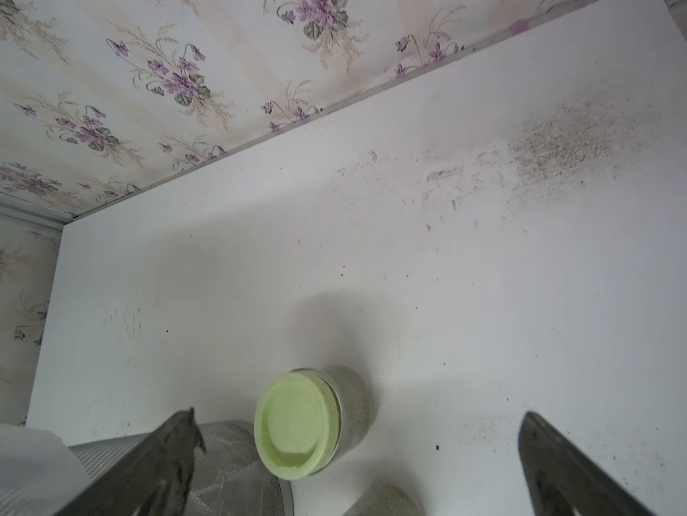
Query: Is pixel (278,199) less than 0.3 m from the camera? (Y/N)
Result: N.
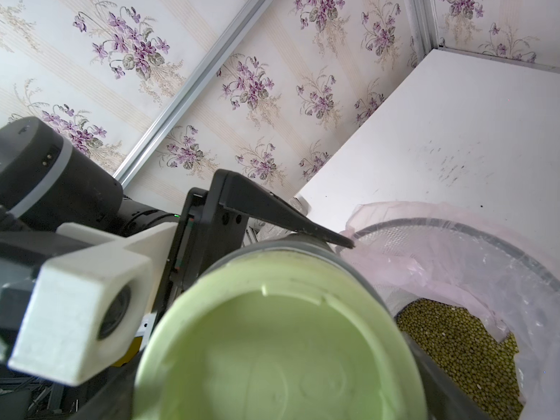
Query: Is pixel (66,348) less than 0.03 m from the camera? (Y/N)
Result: N.
